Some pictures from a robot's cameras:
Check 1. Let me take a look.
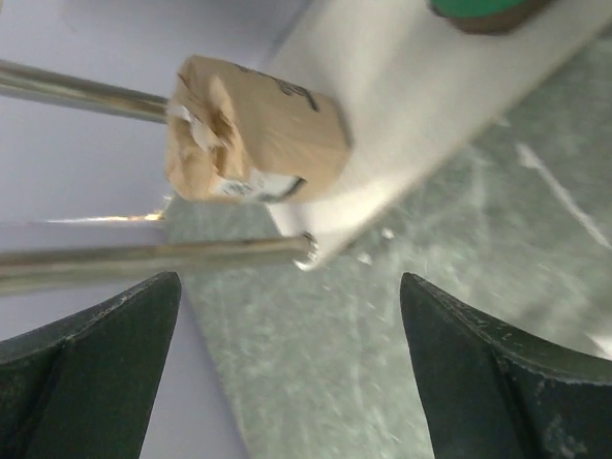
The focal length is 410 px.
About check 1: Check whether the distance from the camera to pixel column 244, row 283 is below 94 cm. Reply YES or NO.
YES

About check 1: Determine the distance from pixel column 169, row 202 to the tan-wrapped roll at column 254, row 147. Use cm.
Roughly 45.4 cm

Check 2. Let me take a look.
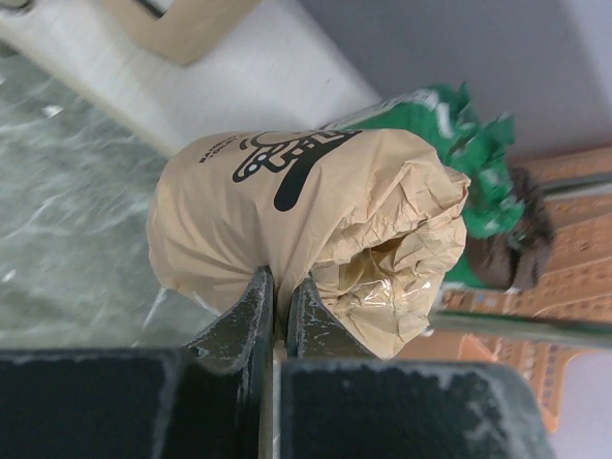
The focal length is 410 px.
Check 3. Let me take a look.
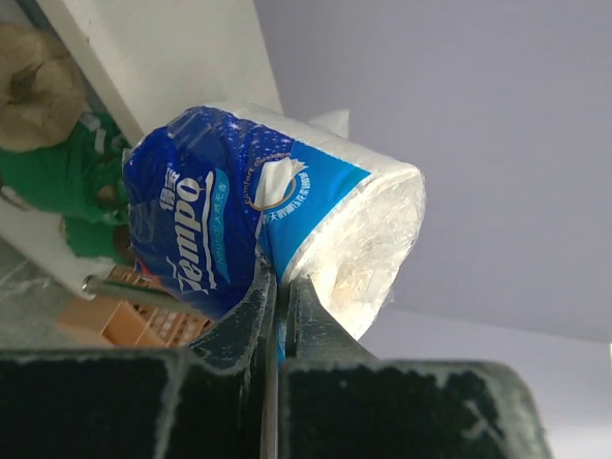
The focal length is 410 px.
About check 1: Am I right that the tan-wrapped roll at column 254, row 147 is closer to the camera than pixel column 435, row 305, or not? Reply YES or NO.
NO

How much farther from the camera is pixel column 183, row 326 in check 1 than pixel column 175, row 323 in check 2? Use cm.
28.9 cm

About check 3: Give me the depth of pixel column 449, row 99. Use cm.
Roughly 48.9 cm

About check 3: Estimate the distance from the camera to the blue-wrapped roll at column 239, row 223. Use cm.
Roughly 14.7 cm

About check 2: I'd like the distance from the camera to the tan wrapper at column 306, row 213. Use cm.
Roughly 13.0 cm

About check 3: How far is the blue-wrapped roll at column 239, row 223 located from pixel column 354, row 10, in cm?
Roughly 38.9 cm

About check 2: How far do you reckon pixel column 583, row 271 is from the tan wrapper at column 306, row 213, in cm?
Roughly 53.4 cm

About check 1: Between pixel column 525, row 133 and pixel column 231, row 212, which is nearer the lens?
Pixel column 525, row 133

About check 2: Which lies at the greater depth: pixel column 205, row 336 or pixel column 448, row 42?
Pixel column 448, row 42

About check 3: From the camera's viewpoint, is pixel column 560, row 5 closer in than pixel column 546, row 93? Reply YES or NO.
YES

